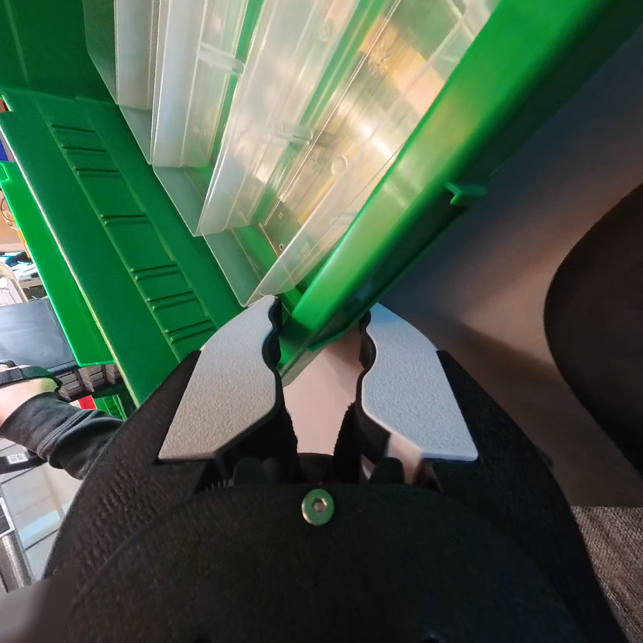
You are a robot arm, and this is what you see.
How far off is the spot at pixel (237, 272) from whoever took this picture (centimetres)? 17.4 cm
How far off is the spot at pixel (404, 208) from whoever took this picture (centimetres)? 6.8 cm
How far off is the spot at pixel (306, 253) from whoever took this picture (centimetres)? 13.6 cm
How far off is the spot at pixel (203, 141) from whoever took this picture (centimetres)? 17.7 cm
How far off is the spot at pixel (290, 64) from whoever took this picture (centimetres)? 11.9 cm
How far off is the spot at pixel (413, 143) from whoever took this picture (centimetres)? 6.2 cm
